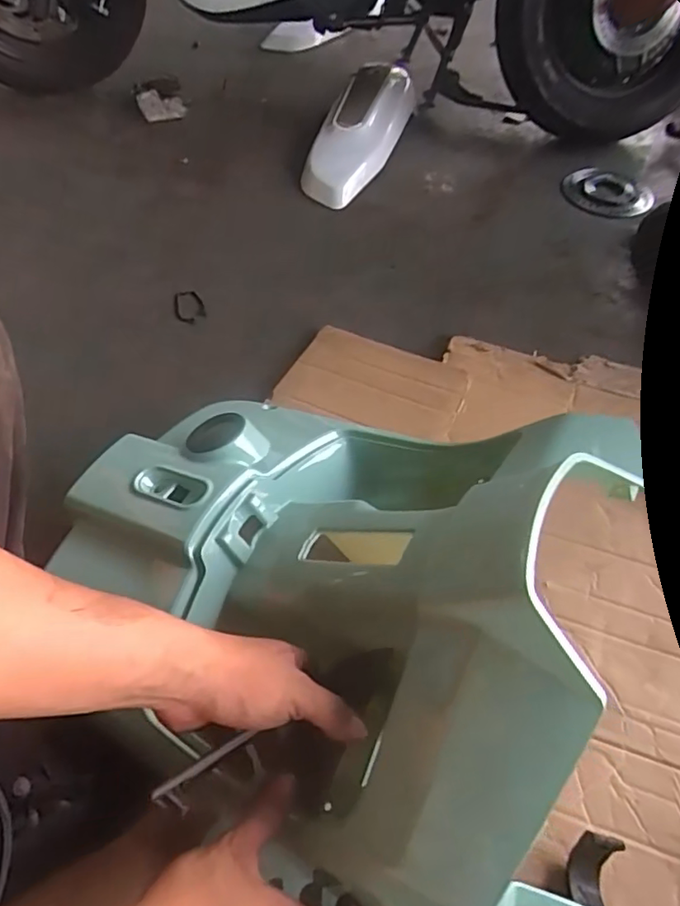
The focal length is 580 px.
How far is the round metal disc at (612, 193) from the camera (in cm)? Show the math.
Edges: (560, 184), (653, 207)
Actual size ~ 19.0 cm
Size in the image = sqrt((653 - 560)**2 + (207 - 184)**2) = 96 px
Distance from the camera = focal length * actual size / size in the image = 580 * 19.0 / 96 = 114.8 cm
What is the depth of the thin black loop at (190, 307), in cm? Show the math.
Edges: (190, 290), (190, 324)
Actual size ~ 5.4 cm
Size in the image = 324 - 290 = 34 px
Distance from the camera = focal length * actual size / size in the image = 580 * 5.4 / 34 = 92.1 cm
